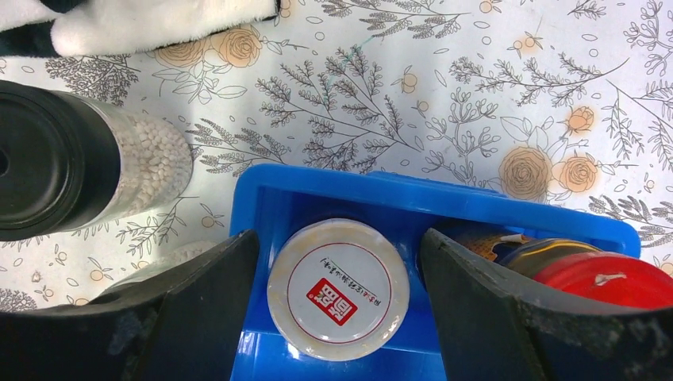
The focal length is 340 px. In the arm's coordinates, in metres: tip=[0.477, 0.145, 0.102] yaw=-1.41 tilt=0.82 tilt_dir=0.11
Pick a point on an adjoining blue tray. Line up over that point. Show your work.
Adjoining blue tray: at (389, 198)
Where the gripper would land: (337, 236)
Error right in the image ≈ 0.024 m
Error up in the image ≈ 0.015 m
Image right, in the arm's axes = (cos(yaw), sin(yaw)) = (cos(-1.41), sin(-1.41)) = (0.160, -0.987)
Image up, in the arm's axes = (-sin(yaw), cos(yaw)) = (0.987, 0.160)
Move = error right × image right + error up × image up = 0.024 × (0.160, -0.987) + 0.015 × (0.987, 0.160) = (0.019, -0.021) m
Goal = tip + move = (0.477, 0.145) + (0.019, -0.021) = (0.496, 0.124) m
Length of the move = √(0.019² + (-0.021)²) = 0.028 m
Lined up to begin with (within 0.02 m)? 0.028 ≥ 0.02, so no
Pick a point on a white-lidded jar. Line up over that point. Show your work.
White-lidded jar: at (337, 290)
Where the gripper would land: (337, 236)
Error right in the image ≈ -0.001 m
Error up in the image ≈ -0.022 m
Image right, in the arm's axes = (cos(yaw), sin(yaw)) = (cos(-1.41), sin(-1.41)) = (0.160, -0.987)
Image up, in the arm's axes = (-sin(yaw), cos(yaw)) = (0.987, 0.160)
Move = error right × image right + error up × image up = -0.001 × (0.160, -0.987) + (-0.022) × (0.987, 0.160) = (-0.022, -0.003) m
Goal = tip + move = (0.477, 0.145) + (-0.022, -0.003) = (0.455, 0.142) m
Length of the move = √((-0.022)² + (-0.003)²) = 0.022 m
Lined up to begin with (within 0.02 m)? 0.022 ≥ 0.02, so no
